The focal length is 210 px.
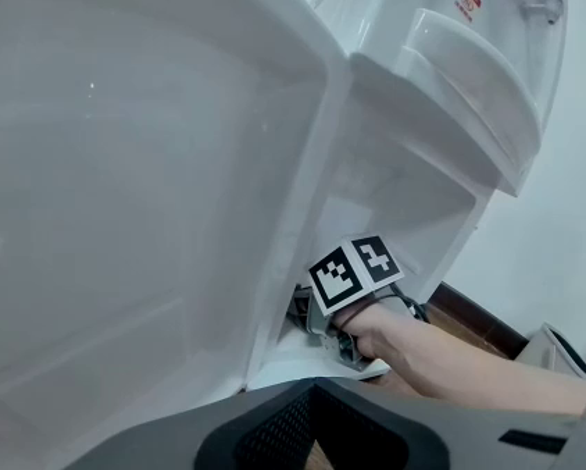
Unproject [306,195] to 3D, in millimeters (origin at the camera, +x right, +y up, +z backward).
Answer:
(9, 28, -149)

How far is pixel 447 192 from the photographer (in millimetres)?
274

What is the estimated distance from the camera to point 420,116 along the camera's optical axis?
149 millimetres

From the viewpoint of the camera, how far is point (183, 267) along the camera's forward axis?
0.433 ft

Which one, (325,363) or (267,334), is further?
(325,363)

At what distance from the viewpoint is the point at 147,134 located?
0.09m

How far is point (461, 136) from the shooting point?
0.479ft

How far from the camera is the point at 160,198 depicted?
0.10 metres

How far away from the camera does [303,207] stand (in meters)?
0.15

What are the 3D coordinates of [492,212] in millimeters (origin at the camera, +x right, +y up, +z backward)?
(665, 107, -537)

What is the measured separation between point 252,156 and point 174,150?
0.04 meters

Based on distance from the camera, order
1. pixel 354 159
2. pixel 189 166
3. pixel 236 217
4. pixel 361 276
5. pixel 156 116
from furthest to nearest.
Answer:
pixel 354 159 → pixel 361 276 → pixel 236 217 → pixel 189 166 → pixel 156 116

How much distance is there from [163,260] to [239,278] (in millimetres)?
58

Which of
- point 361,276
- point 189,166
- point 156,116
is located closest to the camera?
point 156,116

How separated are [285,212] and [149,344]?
0.14 meters

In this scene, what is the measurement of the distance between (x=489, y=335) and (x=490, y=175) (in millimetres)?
744

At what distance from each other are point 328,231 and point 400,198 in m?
0.15

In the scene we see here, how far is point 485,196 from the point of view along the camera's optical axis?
23.4cm

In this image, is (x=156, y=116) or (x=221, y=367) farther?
(x=221, y=367)

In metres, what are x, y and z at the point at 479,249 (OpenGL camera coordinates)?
(0.653, -0.027, -0.574)

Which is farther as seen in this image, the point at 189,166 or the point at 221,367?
the point at 221,367

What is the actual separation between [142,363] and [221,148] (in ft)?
0.54

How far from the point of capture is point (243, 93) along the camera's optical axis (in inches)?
4.21
